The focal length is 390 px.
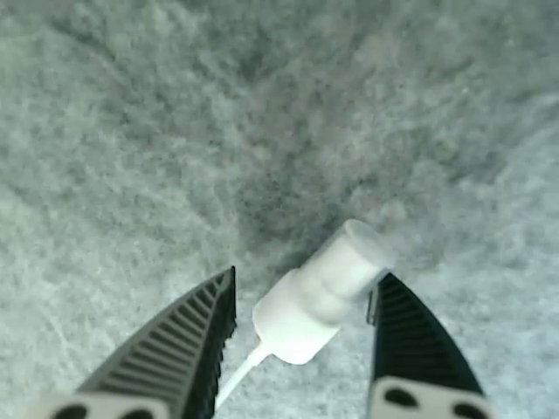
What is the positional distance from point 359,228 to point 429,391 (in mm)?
50

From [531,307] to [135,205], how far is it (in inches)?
5.19

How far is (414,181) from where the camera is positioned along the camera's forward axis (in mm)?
113

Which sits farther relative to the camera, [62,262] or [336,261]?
[62,262]

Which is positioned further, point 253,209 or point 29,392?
point 29,392

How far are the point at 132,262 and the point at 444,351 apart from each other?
0.102 meters

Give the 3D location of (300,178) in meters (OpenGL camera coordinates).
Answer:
(0.007, 0.010, -0.115)

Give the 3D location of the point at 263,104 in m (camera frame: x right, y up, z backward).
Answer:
(-0.004, 0.029, -0.106)

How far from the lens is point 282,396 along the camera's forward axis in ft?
0.508

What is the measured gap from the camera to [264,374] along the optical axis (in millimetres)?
151

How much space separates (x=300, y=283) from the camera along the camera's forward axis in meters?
0.110

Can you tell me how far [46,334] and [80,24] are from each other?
0.119m

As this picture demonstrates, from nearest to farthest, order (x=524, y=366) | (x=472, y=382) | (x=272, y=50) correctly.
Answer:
1. (x=472, y=382)
2. (x=272, y=50)
3. (x=524, y=366)

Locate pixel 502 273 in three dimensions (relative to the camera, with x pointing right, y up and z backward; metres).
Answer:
(0.070, -0.019, -0.123)

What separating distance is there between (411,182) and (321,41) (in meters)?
0.047

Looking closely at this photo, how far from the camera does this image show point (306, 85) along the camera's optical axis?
4.05 inches

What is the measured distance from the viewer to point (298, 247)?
127mm

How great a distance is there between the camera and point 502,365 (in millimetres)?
138

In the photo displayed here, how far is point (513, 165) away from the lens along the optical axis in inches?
4.30

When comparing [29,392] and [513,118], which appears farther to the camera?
[29,392]

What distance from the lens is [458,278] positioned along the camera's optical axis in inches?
4.95

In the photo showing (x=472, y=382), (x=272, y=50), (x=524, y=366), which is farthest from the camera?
(x=524, y=366)

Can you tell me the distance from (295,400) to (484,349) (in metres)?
0.072
